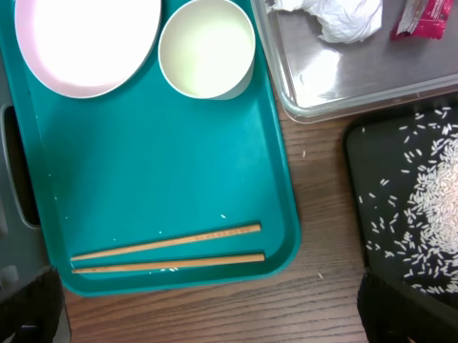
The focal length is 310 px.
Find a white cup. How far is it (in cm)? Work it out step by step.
Pixel: (206, 42)
Edge pixels: (158, 50), (254, 50)
Size in pixels = 254 - 158 = 96 px
True size: about 7.6 cm
Depth = focal length * true size / size in pixels = 310 * 7.6 / 96 = 24.5 cm
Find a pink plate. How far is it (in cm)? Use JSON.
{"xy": [85, 38], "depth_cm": 35.5}
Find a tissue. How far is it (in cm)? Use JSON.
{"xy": [348, 17], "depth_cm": 24.9}
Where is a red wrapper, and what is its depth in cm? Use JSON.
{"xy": [423, 23], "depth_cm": 22.9}
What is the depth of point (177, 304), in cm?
36.1
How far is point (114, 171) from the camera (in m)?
0.364
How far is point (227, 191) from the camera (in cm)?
32.9
